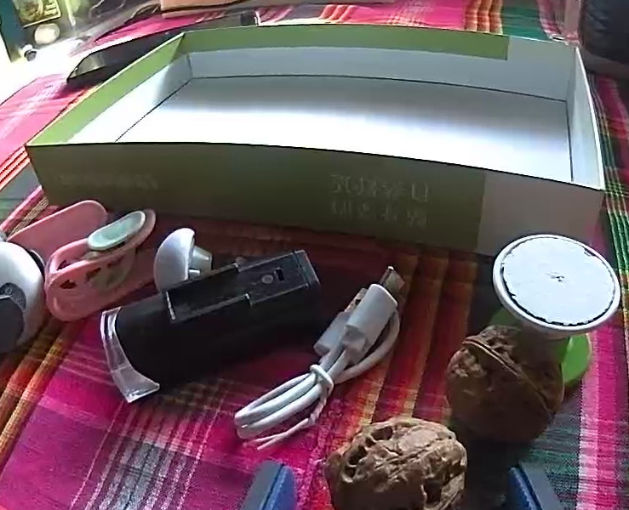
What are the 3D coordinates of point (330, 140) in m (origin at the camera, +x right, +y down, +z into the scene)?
(0.007, -0.054, 0.243)

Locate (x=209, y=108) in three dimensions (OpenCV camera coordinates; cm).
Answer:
(-6.1, -8.5, 29.1)

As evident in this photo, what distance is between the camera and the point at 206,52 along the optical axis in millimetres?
318

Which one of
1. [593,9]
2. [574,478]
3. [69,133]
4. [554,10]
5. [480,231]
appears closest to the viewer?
[574,478]

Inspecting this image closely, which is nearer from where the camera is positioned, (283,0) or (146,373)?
(146,373)

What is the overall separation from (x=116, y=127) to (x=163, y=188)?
9.9cm

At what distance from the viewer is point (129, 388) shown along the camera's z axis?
0.459ft

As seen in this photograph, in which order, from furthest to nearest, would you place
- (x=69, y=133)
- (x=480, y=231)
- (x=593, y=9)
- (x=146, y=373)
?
(x=593, y=9)
(x=69, y=133)
(x=480, y=231)
(x=146, y=373)

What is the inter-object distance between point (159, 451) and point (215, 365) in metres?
0.03

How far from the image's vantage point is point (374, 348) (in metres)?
0.15

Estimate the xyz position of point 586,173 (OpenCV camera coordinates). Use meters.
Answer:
(0.094, -0.032, 0.166)

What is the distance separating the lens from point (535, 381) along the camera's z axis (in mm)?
112

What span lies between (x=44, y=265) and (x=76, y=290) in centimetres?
2.5

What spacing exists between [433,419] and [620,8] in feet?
0.92

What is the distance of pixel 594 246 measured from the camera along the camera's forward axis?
173 mm

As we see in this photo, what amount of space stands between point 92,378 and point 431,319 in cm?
11.1

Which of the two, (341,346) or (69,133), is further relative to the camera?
(69,133)

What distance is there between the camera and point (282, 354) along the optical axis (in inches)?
6.03

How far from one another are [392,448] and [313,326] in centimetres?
5.8

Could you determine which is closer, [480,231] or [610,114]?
[480,231]

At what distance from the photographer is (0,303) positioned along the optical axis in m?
0.15

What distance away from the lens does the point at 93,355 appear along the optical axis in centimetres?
16.4

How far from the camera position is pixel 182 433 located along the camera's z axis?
13.7 centimetres
